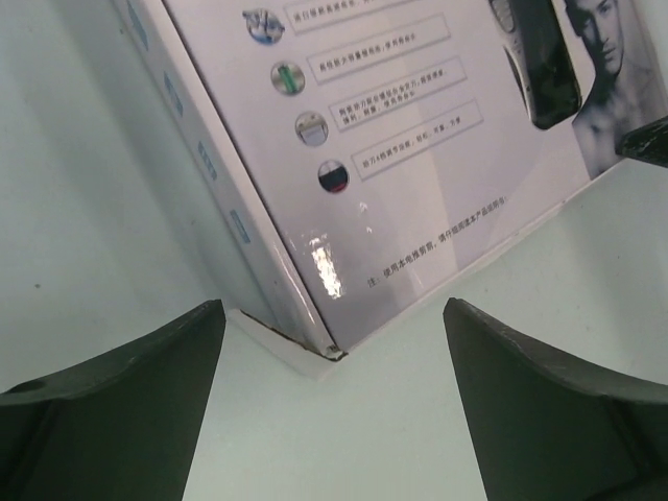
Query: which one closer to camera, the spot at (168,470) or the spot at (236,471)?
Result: The spot at (168,470).
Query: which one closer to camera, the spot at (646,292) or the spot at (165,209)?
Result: The spot at (165,209).
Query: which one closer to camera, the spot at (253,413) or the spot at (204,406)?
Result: The spot at (204,406).
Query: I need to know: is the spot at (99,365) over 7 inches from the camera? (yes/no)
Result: No.
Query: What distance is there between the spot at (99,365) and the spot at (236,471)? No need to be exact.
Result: 6 inches.
